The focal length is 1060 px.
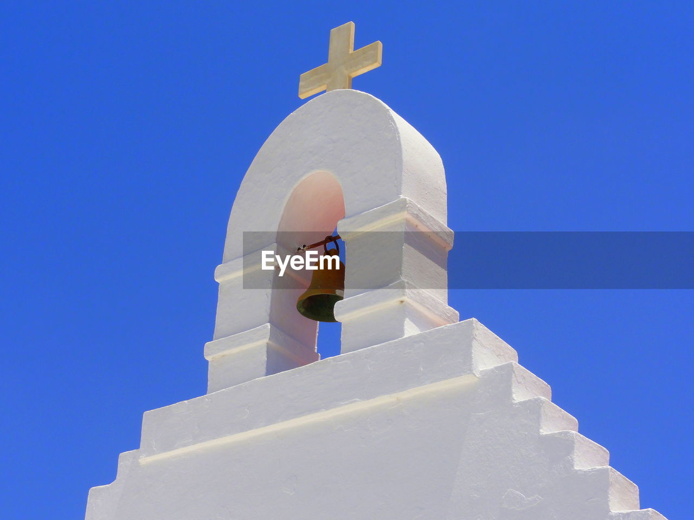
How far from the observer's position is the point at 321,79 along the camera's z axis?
19.2 feet

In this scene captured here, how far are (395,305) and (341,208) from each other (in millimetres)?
1103

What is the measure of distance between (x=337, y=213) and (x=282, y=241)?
0.39 meters

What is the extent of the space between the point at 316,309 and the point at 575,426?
1.65 meters

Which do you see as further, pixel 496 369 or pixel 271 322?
pixel 271 322

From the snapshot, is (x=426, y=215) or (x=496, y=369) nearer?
(x=496, y=369)

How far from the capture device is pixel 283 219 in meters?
5.52

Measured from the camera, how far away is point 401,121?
532 cm

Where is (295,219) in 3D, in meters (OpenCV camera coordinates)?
(-0.27, -0.22, 5.56)

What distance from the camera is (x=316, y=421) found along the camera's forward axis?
182 inches

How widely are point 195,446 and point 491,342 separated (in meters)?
1.57

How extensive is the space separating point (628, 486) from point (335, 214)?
2462 millimetres

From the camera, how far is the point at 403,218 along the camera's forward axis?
490 cm

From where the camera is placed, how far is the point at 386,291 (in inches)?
188

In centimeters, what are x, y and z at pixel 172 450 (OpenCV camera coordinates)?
(-84, 92, 510)

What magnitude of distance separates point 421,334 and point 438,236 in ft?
2.53

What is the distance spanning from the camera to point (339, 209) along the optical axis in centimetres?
570

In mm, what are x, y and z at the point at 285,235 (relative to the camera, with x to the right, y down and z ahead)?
(-320, -128, 5500)

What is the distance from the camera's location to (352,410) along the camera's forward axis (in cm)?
452

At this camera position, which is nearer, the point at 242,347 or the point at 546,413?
the point at 546,413

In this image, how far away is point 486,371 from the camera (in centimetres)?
419
